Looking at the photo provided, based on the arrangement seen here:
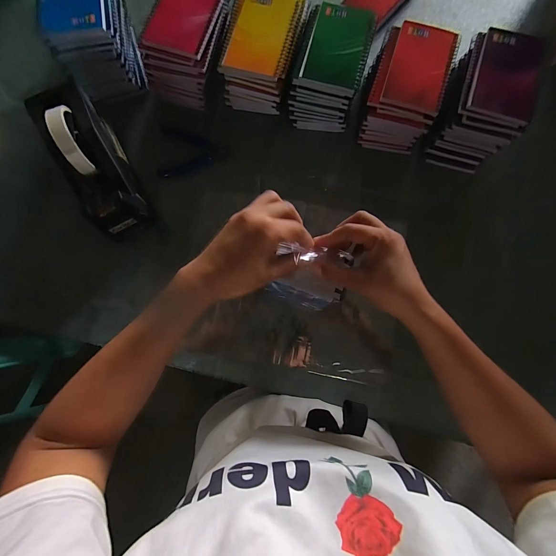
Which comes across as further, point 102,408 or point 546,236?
point 546,236

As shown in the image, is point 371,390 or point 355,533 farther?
point 371,390

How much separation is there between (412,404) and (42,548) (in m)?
0.402

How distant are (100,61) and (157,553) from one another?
1.987ft

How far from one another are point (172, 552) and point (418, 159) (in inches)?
21.40

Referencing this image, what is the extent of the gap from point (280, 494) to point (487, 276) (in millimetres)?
429

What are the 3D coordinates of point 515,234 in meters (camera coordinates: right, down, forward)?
(0.375, -0.068, 0.444)

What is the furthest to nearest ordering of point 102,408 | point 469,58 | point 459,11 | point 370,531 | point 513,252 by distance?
point 459,11 > point 513,252 > point 469,58 > point 102,408 > point 370,531

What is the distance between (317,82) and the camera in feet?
1.314

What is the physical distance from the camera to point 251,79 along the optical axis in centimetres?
41.6

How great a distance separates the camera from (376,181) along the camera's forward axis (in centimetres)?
45.4

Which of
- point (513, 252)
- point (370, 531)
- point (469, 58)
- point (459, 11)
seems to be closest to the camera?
point (370, 531)

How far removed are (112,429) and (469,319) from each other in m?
0.491

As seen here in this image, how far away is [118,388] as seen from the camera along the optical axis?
0.810ft

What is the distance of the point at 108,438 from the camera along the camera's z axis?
0.257 metres

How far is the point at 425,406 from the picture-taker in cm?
38.3

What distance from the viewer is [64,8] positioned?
388 mm

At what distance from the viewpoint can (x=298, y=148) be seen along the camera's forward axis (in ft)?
1.534

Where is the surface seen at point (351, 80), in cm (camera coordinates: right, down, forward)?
(10.2, -27.6, 39.3)

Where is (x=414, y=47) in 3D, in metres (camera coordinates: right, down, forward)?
(0.193, -0.327, 0.399)

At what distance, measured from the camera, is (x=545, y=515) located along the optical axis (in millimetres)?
211

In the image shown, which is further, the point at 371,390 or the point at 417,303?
the point at 371,390

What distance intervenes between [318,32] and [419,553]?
0.570 meters
